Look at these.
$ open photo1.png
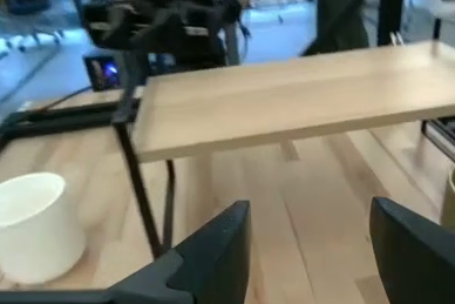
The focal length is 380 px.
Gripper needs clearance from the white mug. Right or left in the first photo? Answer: Right.
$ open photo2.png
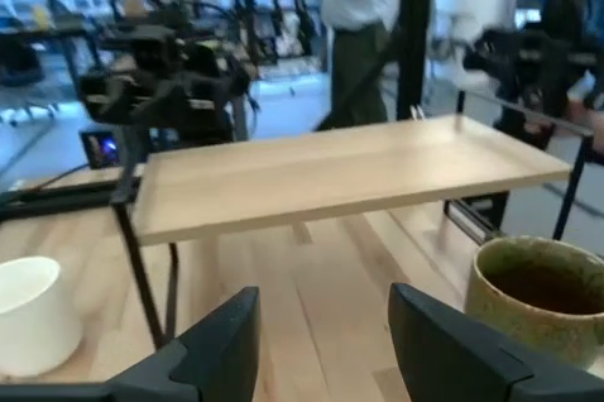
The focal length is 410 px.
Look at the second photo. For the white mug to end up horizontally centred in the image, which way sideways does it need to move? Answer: Right.
